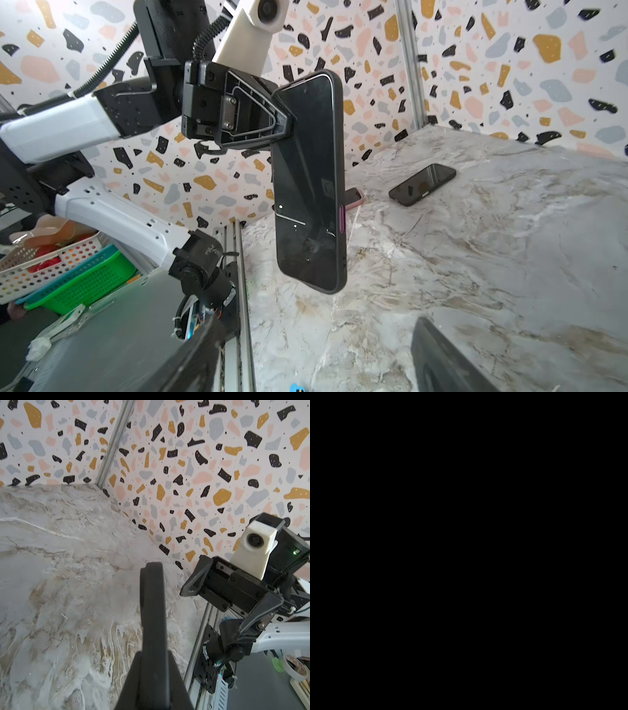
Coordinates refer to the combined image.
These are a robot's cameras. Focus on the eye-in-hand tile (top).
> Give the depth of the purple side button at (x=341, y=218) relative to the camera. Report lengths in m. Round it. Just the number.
0.17
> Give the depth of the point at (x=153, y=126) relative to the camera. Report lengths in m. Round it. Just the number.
0.29
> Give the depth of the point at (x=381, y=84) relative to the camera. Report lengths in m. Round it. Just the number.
0.80
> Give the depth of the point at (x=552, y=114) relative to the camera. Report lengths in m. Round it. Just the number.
0.51
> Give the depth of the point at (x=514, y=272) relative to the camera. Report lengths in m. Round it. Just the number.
0.34
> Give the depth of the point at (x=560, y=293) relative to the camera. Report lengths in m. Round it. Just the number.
0.30
